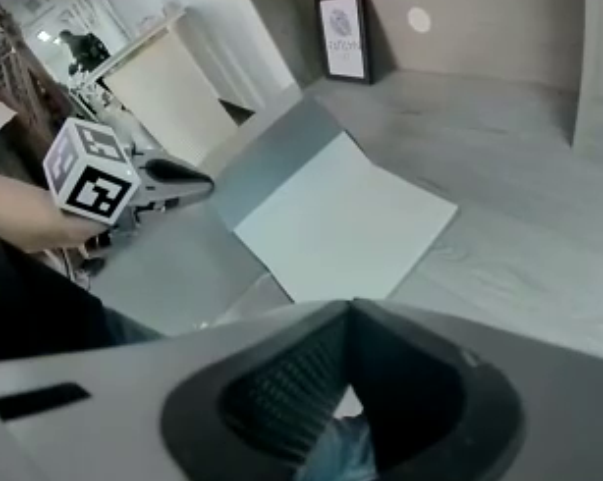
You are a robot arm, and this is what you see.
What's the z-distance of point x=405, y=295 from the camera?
From the viewpoint of this photo, point x=405, y=295 is 309 mm away.
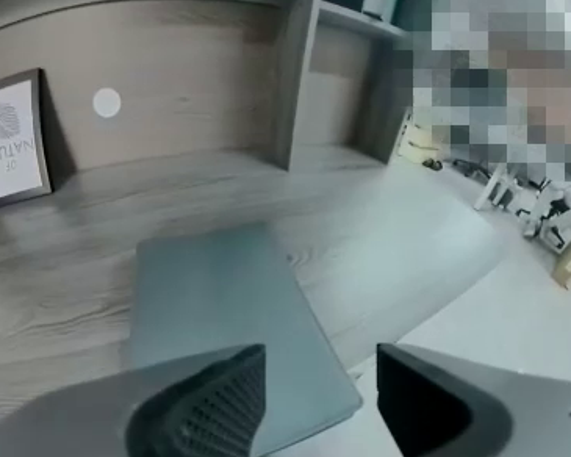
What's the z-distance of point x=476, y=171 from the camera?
From the viewpoint of this photo, point x=476, y=171 is 2767 mm away.
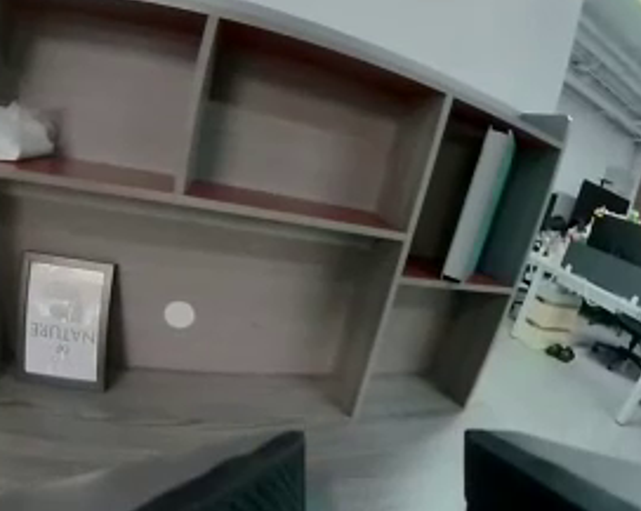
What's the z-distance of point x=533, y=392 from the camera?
From the viewpoint of this photo, point x=533, y=392 is 2035 mm away.
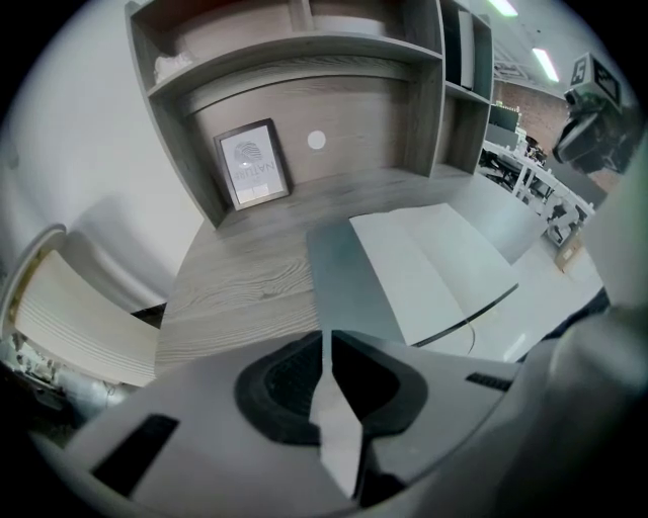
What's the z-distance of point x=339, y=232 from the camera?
From the viewpoint of this photo, point x=339, y=232 is 258 mm away.
